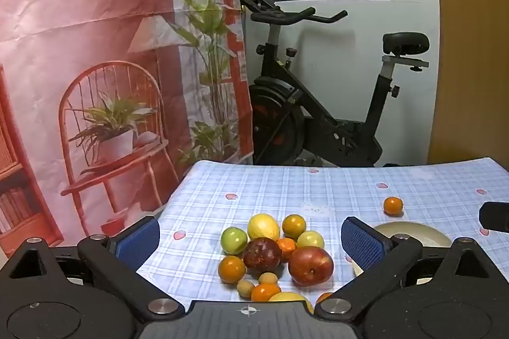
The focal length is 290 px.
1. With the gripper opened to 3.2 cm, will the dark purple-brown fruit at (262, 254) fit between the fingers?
No
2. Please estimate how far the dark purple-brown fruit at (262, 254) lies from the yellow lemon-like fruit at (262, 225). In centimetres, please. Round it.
7 cm
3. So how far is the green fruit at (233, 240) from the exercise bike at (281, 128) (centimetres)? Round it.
99 cm
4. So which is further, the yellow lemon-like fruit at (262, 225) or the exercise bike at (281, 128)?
The exercise bike
